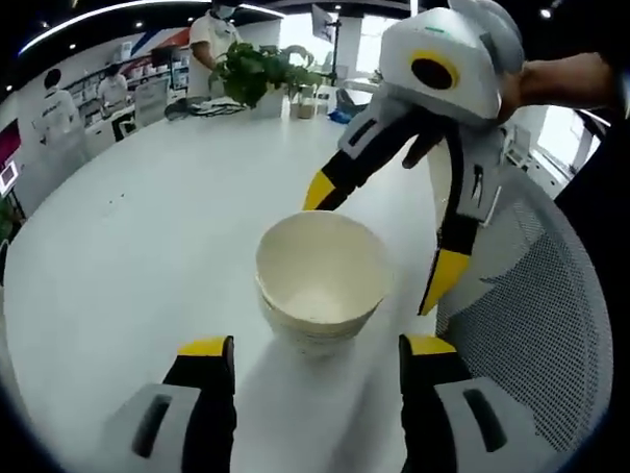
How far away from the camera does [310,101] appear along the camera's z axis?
684mm

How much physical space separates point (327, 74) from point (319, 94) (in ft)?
4.69

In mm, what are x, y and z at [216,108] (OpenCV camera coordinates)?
(-468, -601, 840)

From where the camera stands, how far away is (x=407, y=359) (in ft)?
0.26

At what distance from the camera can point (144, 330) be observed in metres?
0.17

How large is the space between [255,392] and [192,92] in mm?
1775

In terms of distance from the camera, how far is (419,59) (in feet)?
0.24

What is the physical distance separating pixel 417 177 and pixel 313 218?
402 millimetres

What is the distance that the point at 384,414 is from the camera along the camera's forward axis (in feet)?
0.46

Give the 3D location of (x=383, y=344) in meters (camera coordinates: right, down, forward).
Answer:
(0.068, 0.107, 0.193)

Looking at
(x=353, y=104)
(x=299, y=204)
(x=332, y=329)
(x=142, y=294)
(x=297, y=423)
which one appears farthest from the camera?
(x=353, y=104)

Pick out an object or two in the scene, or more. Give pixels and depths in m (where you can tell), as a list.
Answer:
- mesh chair [529,329]
- counter [133,225]: 0.281 m

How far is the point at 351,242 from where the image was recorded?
13.7 cm

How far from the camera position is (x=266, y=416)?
137 millimetres

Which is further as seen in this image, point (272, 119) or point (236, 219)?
point (272, 119)

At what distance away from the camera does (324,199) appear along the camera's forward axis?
0.17 m

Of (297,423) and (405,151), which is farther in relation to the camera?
(405,151)

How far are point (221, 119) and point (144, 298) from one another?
0.74 metres
